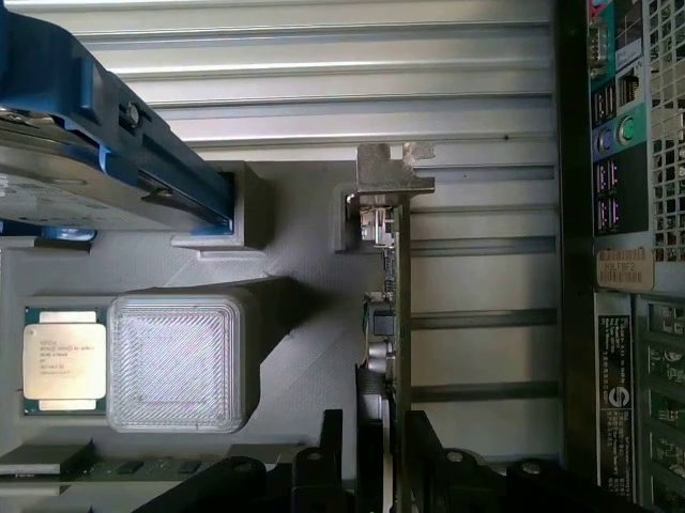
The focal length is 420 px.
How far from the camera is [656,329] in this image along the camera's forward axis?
19.8cm

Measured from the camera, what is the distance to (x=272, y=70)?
233mm

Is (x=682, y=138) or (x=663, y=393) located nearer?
(x=682, y=138)

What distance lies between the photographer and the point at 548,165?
0.230 m

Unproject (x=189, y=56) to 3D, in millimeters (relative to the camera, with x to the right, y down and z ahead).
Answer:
(-85, -115, 233)

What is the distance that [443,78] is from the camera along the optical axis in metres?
0.232

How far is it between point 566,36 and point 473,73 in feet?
0.154

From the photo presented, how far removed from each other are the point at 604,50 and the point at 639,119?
4.4 cm

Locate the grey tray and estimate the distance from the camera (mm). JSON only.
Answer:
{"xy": [300, 246], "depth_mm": 225}

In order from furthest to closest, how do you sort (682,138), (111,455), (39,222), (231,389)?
(111,455) > (39,222) > (682,138) > (231,389)

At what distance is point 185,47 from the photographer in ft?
0.765

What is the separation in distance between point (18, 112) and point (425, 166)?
0.621 ft

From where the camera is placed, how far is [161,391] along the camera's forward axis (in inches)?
3.21

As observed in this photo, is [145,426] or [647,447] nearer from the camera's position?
[145,426]

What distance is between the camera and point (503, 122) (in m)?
0.232

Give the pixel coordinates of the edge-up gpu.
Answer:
(401, 321)

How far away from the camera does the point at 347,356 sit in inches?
8.81

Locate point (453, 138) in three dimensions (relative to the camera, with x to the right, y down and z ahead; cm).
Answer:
(6.2, -6.8, 23.2)

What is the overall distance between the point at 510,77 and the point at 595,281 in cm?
12.0
